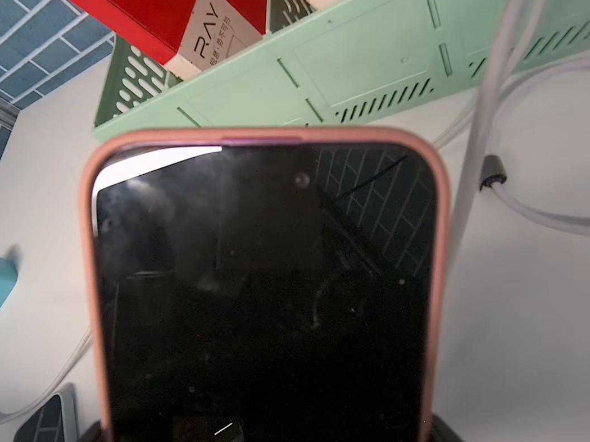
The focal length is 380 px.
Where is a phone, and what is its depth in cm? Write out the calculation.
Location: (267, 244)
Endpoints: (93, 334), (437, 334)
Span in the image = 437 − 93 = 344 px
Actual span ≈ 7.1 cm
Distance = focal length × actual span ÷ span in the image = 380 × 7.1 ÷ 344 = 7.8 cm
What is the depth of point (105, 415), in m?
0.082
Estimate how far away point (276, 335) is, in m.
0.078
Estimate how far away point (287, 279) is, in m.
0.077
